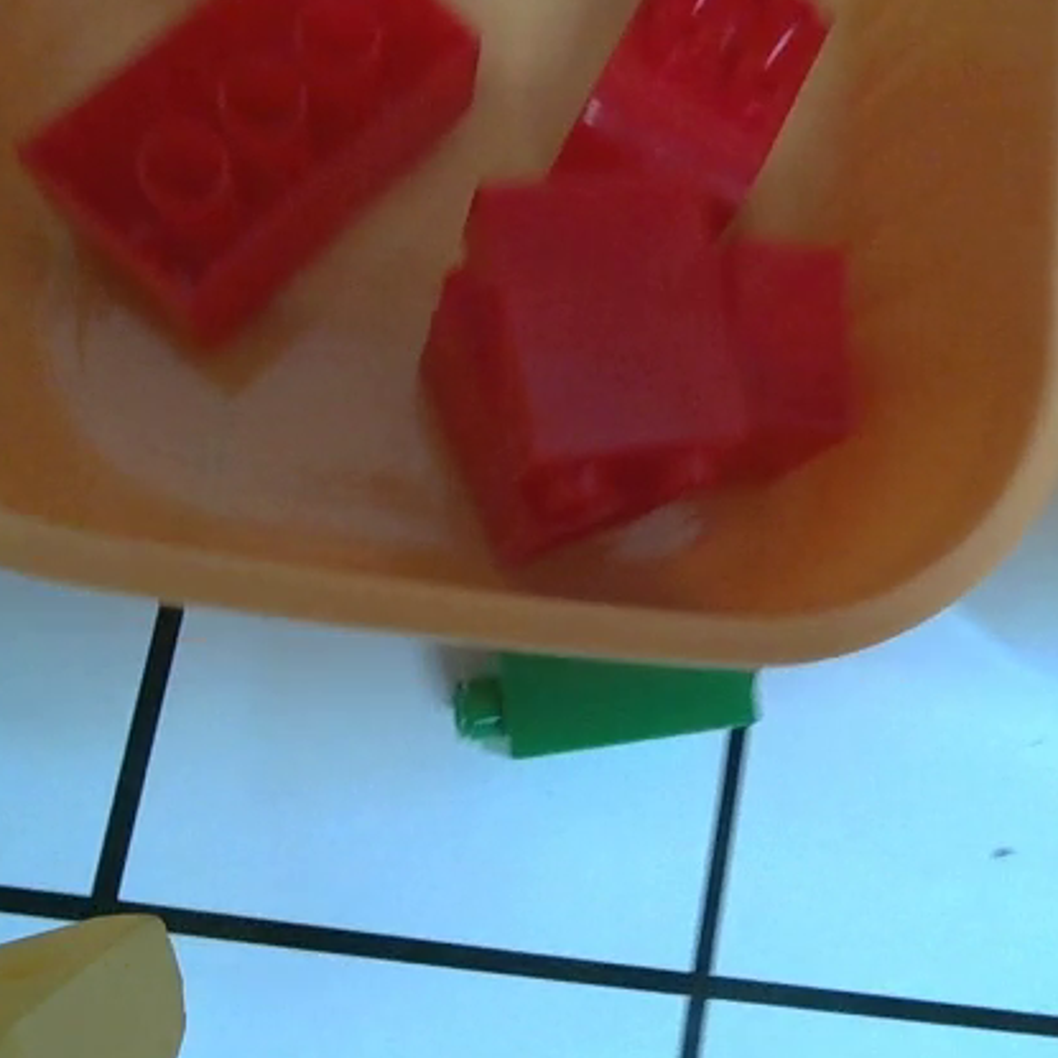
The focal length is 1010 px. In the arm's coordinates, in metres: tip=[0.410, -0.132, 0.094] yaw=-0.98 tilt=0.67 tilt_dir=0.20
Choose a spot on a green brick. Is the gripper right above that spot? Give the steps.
Green brick: pixel (610, 702)
Where the gripper would land: (482, 873)
Error right in the image ≈ 0.015 m
Error up in the image ≈ 0.027 m
Image right, in the arm's axes = (cos(yaw), sin(yaw)) = (cos(-0.98), sin(-0.98)) = (0.557, -0.830)
Image up, in the arm's axes = (-sin(yaw), cos(yaw)) = (0.830, 0.557)
Move = error right × image right + error up × image up = 0.015 × (0.557, -0.830) + 0.027 × (0.830, 0.557) = (0.031, 0.003) m
New position = tip + move = (0.410, -0.132) + (0.031, 0.003) = (0.441, -0.129) m
Length of the move = √(0.031² + 0.003²) = 0.031 m
Lined up (within 0.02 m)? 0.031 ≥ 0.02, so no
